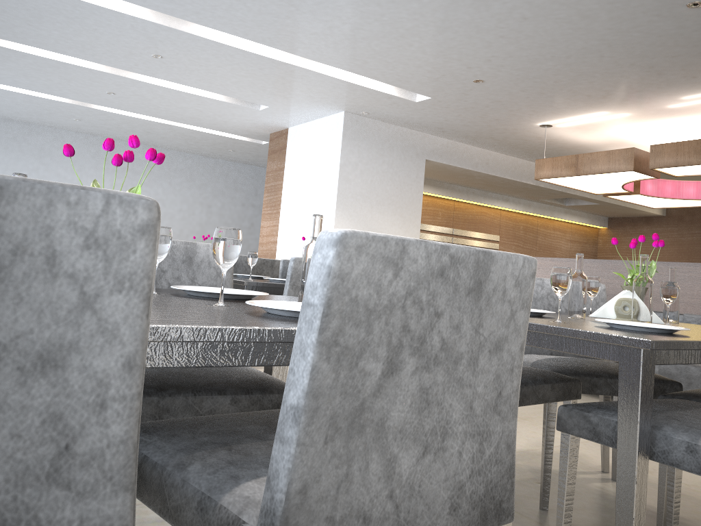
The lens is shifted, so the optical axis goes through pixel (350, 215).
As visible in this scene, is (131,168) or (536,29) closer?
(536,29)

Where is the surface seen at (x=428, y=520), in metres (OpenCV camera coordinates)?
(0.10, 0.38, 0.75)

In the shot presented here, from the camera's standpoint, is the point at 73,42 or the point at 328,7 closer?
the point at 328,7

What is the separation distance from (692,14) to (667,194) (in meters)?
3.80

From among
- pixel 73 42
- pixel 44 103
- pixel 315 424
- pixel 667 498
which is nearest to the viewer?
pixel 315 424

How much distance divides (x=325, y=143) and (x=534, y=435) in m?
4.66

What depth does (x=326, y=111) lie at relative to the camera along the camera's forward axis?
6891mm

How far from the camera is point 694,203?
7.35 metres

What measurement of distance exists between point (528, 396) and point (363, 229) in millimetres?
5202

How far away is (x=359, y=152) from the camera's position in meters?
6.89

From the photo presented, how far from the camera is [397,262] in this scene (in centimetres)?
68

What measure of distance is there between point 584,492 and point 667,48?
133 inches

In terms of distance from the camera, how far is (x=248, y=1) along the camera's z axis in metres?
4.16

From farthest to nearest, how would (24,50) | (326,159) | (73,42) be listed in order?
(326,159), (24,50), (73,42)

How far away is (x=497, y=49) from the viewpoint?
15.2 feet

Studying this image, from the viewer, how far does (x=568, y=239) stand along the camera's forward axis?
11128mm

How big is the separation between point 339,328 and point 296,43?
177 inches

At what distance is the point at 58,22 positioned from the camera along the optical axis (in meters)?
4.86

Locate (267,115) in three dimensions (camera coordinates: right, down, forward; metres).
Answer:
(-1.00, -1.20, 7.29)

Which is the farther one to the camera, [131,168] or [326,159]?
[131,168]

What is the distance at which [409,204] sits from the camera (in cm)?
729

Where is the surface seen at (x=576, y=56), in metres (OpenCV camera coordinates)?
(1.72, -1.21, 4.62)

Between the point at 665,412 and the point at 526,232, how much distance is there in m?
9.40
